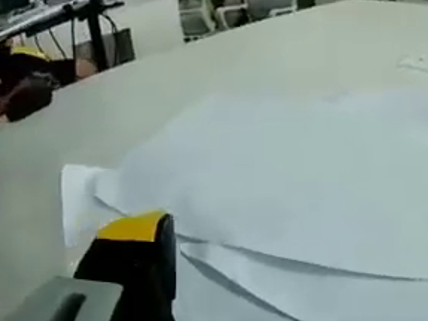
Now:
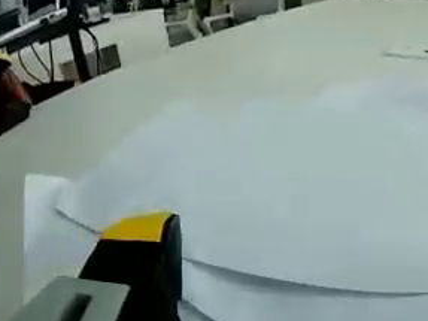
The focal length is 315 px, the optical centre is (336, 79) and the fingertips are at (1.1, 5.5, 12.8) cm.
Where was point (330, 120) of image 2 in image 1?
[348, 126]
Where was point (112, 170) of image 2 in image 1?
[143, 161]
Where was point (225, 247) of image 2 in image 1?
[259, 234]
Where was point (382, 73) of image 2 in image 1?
[395, 82]
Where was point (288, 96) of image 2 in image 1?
[308, 100]
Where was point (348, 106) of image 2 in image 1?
[362, 112]
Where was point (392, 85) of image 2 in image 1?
[405, 94]
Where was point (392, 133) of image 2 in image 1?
[405, 141]
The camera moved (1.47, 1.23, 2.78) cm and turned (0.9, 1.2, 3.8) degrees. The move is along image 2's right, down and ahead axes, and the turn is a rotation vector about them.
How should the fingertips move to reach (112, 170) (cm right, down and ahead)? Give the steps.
In image 1: (143, 161)
Lens distortion: too large to triangulate
Depth by eye ≈ 20.4 cm
Right of the camera ≈ -18.5 cm
Down from the camera ≈ 7.6 cm
Offset = (right, down, depth) − fingertips = (-18.5, 7.6, 20.4) − (1.1, 5.5, 12.8) = (-19.6, 2.1, 7.6) cm
Would closing now pinch that exact spot? no
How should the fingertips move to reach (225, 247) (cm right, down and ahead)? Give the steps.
In image 1: (259, 234)
Lens distortion: too large to triangulate
Depth by eye ≈ 14.2 cm
Right of the camera ≈ -5.8 cm
Down from the camera ≈ 8.9 cm
Offset = (right, down, depth) − fingertips = (-5.8, 8.9, 14.2) − (1.1, 5.5, 12.8) = (-6.9, 3.4, 1.4) cm
Would closing now pinch that exact spot? no
